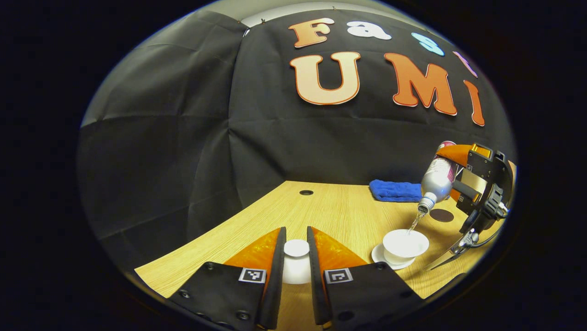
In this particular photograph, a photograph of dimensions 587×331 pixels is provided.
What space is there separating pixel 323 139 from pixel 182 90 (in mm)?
631

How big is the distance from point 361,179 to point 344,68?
0.583 m

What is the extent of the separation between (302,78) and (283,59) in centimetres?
17.3

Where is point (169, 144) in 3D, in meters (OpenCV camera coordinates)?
(-0.408, -0.081, 0.353)

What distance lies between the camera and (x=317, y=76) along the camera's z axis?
545mm

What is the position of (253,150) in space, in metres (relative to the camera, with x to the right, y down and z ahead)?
(-0.195, -0.084, 0.691)

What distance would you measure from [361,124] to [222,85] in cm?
67.1

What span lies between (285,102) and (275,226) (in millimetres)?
570

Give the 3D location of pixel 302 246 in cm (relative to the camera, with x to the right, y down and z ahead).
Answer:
(0.7, 7.5, 10.4)

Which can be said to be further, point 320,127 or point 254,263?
point 320,127

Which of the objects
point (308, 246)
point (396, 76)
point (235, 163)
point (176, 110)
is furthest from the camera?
point (235, 163)

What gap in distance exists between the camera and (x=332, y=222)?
35.1cm

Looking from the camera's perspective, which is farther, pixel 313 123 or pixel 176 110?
pixel 313 123

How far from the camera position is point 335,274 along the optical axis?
0.191ft

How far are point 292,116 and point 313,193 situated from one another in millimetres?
386

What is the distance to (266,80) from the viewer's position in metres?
0.603

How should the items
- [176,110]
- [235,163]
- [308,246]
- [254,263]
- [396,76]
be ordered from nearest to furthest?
[254,263] < [308,246] < [176,110] < [396,76] < [235,163]

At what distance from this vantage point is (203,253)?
0.188 meters

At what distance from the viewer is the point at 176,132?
1.231 feet

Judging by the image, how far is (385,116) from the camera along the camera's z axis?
19.65 inches

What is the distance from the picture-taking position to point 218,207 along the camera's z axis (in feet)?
1.885

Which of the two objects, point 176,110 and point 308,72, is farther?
point 308,72

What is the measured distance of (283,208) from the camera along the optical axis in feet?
1.440
